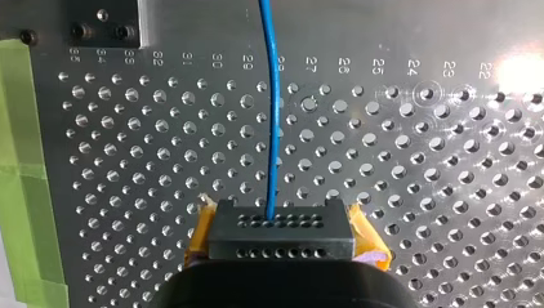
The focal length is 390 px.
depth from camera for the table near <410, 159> Estimated at 24.5cm.
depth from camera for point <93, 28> Estimated at 25.3cm.
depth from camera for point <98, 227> Estimated at 30.0cm.
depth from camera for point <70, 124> Estimated at 28.0cm.
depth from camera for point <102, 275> Estimated at 31.1cm.
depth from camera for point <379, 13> Estimated at 22.6cm.
